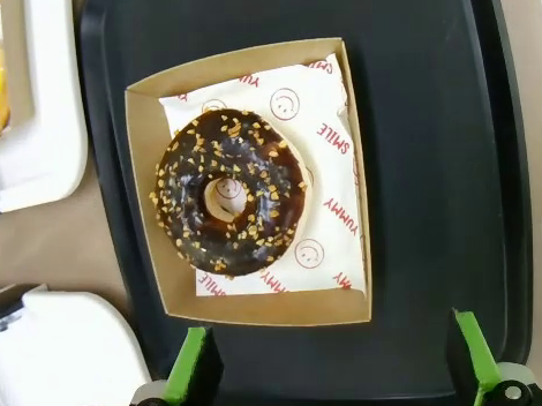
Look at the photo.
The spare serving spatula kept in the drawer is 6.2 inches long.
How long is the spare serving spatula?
6.2 inches
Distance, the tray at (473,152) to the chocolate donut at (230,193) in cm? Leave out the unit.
14.0
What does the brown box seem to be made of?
It seems to be made of cardboard.
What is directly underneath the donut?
A sheet of white paper with red printing is under the donut.
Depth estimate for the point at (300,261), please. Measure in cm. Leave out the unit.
24.9
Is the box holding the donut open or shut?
Open
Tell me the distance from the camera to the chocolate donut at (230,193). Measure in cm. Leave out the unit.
24.4
